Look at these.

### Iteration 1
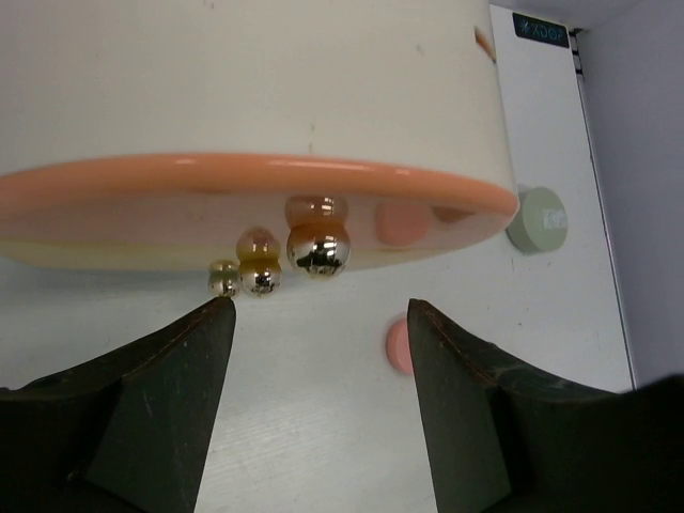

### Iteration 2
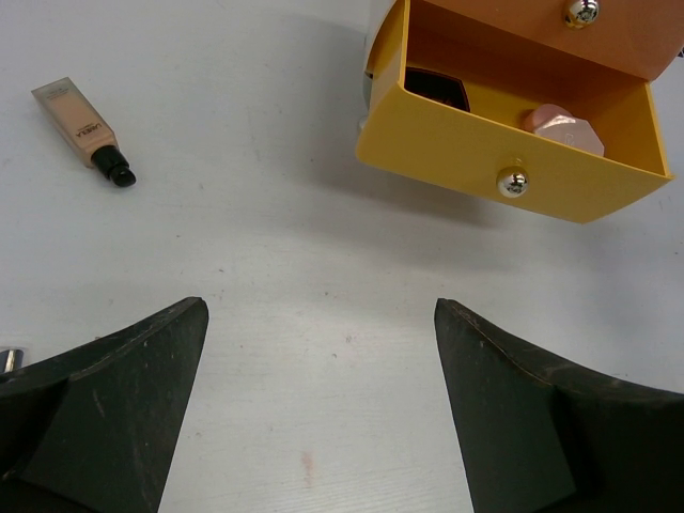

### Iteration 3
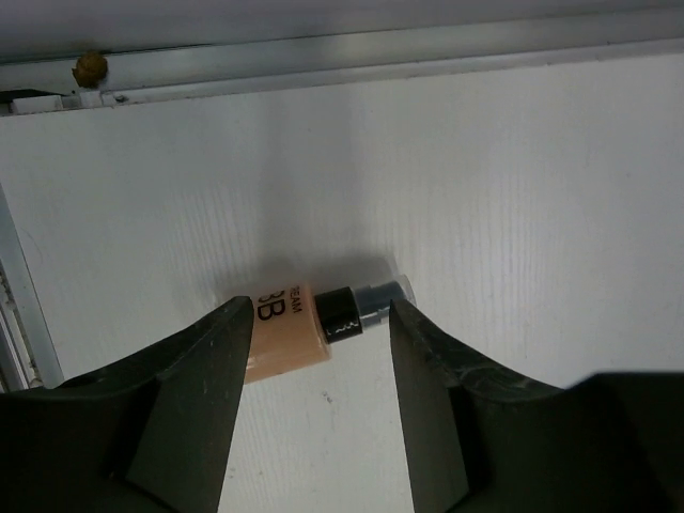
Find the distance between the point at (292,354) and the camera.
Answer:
approx. 17.2 centimeters
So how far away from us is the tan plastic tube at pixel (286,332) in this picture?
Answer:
approx. 17.0 centimeters
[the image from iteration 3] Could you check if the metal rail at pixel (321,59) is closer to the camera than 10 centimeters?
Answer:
no
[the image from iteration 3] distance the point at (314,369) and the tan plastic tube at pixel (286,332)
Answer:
approx. 5.7 centimeters
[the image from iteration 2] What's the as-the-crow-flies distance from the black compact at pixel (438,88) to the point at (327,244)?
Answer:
approx. 16.5 centimeters
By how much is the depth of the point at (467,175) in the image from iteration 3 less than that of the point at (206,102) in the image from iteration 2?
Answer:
21.8 centimeters
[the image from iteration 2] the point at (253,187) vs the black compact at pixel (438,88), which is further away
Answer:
the point at (253,187)
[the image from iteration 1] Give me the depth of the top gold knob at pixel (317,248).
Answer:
approx. 14.1 centimeters
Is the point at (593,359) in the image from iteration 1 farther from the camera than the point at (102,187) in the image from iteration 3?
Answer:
yes
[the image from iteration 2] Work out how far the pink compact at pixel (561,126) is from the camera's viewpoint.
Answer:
approx. 33.1 centimeters
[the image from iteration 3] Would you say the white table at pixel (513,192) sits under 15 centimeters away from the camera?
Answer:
no
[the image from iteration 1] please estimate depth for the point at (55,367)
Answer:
approx. 28.5 centimeters
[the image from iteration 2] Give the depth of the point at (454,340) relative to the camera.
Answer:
approx. 12.6 centimeters
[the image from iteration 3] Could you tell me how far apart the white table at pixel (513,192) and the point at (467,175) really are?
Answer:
approx. 2.4 centimeters
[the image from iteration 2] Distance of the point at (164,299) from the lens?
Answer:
approx. 34.0 centimeters
